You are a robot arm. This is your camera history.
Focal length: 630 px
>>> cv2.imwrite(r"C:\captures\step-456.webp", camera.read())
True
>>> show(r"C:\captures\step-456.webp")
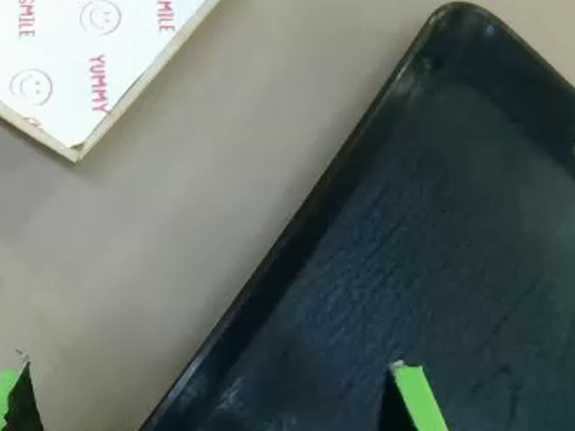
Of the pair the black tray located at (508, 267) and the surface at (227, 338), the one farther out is the black tray located at (508, 267).
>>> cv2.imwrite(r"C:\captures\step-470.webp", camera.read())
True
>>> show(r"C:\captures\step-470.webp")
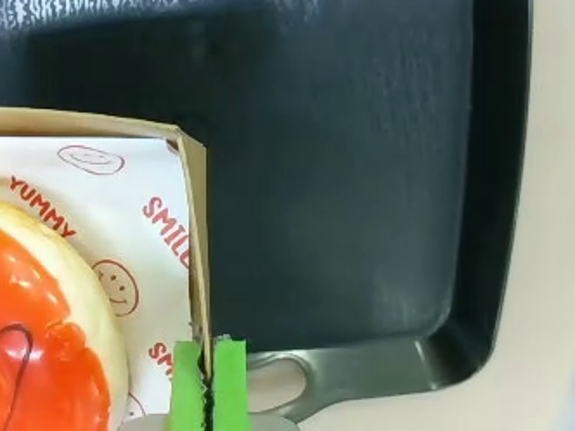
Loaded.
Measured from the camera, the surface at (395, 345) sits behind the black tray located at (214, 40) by 8 cm.
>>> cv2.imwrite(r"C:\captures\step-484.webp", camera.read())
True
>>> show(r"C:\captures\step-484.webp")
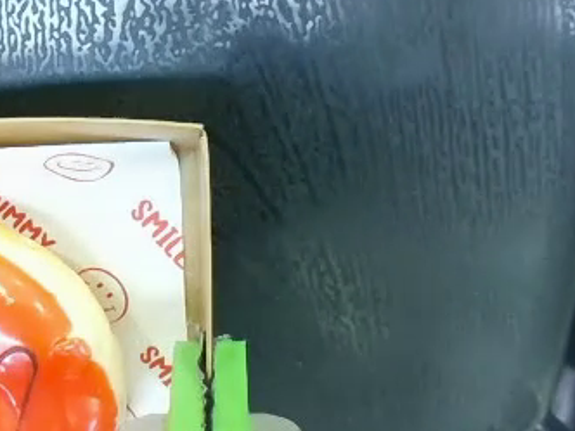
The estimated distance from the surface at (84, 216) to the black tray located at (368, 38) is 9 cm.
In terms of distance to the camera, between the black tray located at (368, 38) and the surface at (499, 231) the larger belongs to the surface at (499, 231).
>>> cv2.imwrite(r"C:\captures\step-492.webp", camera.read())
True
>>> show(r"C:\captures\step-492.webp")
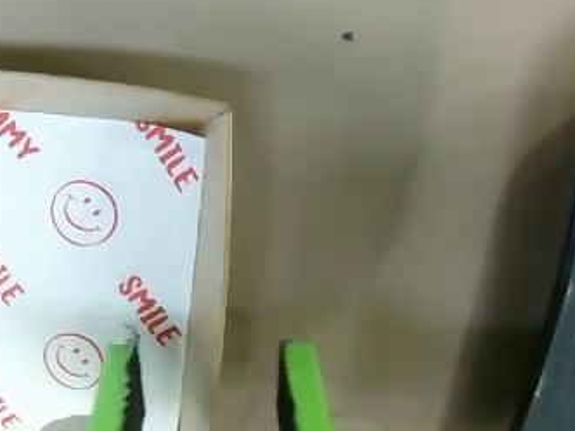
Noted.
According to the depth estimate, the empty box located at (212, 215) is 15 cm from the camera.
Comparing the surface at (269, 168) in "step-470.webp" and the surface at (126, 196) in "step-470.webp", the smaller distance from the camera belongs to the surface at (126, 196) in "step-470.webp".
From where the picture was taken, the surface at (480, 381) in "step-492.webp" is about 18 cm away.
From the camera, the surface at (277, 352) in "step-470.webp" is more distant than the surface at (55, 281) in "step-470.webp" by 20 cm.
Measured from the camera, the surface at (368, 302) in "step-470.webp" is 33 cm away.
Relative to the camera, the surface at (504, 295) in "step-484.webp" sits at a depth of 21 cm.
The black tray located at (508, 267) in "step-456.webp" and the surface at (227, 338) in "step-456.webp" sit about 14 cm from each other.
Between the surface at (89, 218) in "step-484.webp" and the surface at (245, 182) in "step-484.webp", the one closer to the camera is the surface at (89, 218) in "step-484.webp".
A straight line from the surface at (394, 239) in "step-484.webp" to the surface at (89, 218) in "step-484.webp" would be 9 cm long.
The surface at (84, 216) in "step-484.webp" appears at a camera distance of 15 cm.
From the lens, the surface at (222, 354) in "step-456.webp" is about 24 cm away.
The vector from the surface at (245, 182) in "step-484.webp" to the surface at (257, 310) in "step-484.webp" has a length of 4 cm.
